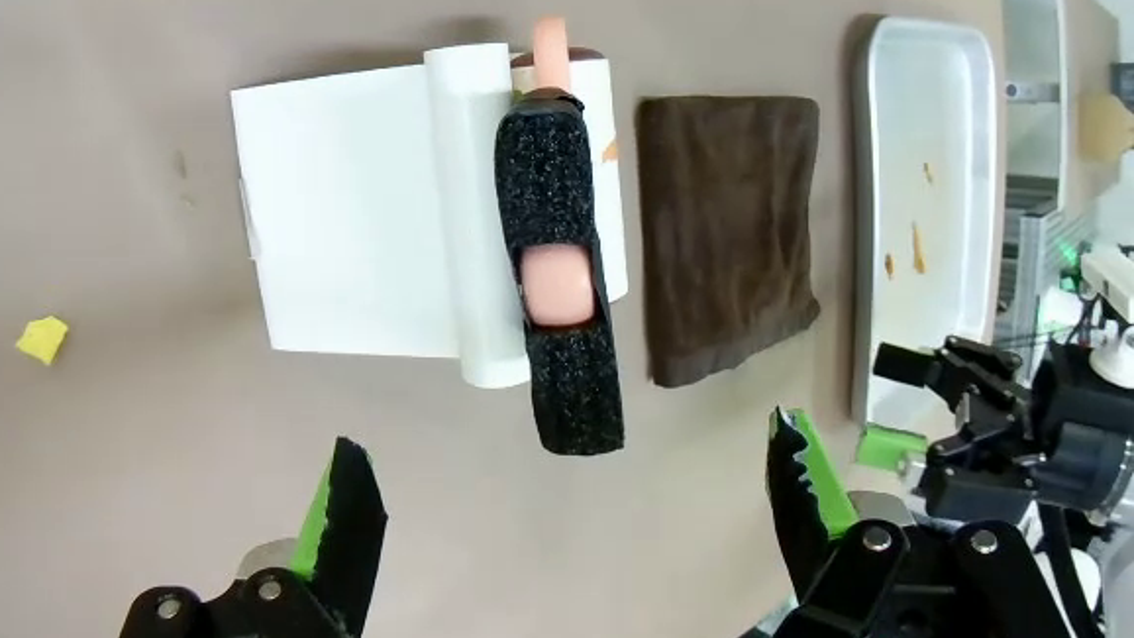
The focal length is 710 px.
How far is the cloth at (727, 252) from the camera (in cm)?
43.0
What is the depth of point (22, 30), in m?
0.198
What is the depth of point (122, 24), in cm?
21.9
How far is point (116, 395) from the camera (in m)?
0.237
